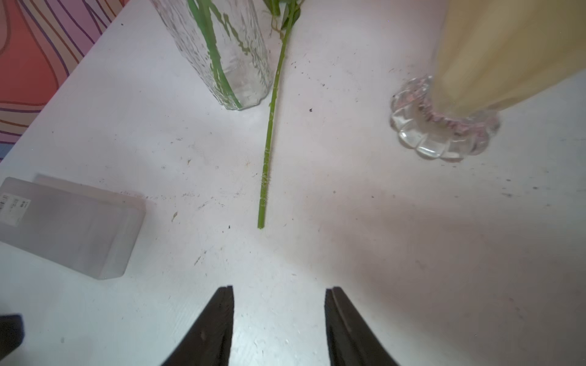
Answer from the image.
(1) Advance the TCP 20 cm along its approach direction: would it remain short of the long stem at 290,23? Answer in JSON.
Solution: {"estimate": true}
